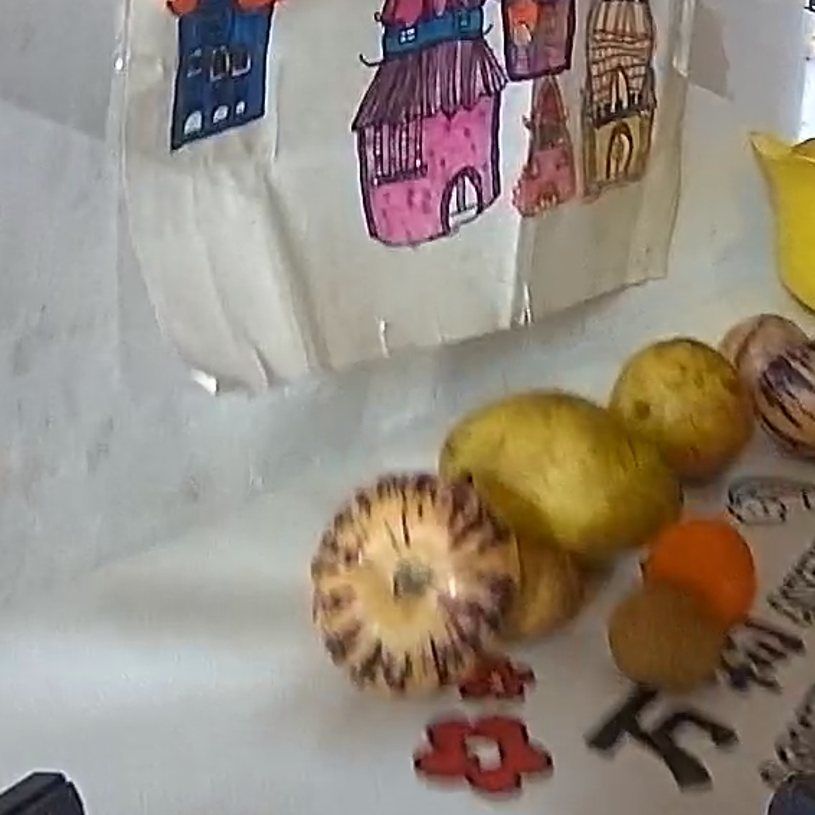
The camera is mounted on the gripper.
Query: Assuming x increases rightward, does the yellow-green mango have a smaller x-coordinate than the image's centre pixel?
Result: No.
Query: Which direction, right or left as seen in the image, should the striped melon be nudged to get it farther from the yellow-green mango?
Result: Left.
Query: To push the brown kiwi aside, should the gripper travel along the left or right part of the frame?
Result: Right.
Query: Starting at the striped melon and applying the offset to the brown kiwi twice, on which side of the brown kiwi do you land, left or right?
Result: Right.
